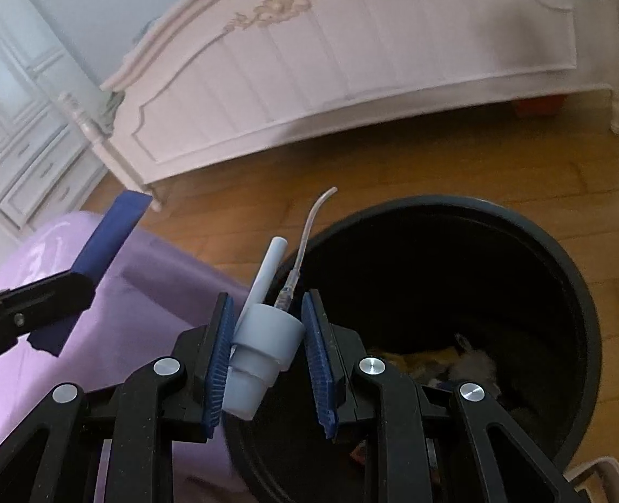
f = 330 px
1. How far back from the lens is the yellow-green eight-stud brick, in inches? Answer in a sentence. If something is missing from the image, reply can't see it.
can't see it
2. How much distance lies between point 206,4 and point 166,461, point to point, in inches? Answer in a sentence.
The Euclidean distance from point 206,4 to point 166,461 measures 37.1 in.
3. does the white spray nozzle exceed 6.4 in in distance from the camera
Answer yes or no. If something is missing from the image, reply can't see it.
no
